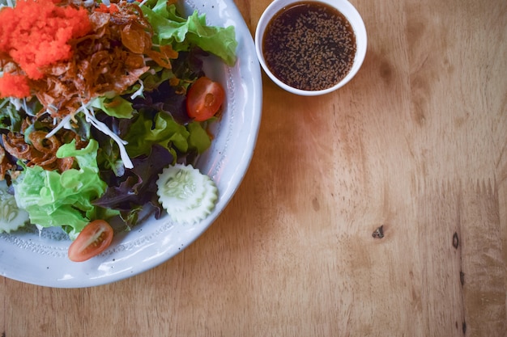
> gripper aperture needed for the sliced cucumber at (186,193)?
36 mm
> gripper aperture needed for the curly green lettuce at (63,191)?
55 mm
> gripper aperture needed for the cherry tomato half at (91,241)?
20 mm
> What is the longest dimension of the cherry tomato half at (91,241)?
close to 35 mm
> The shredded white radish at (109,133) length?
My estimate is 52 mm.
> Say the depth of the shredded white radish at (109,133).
The depth is 417 mm.
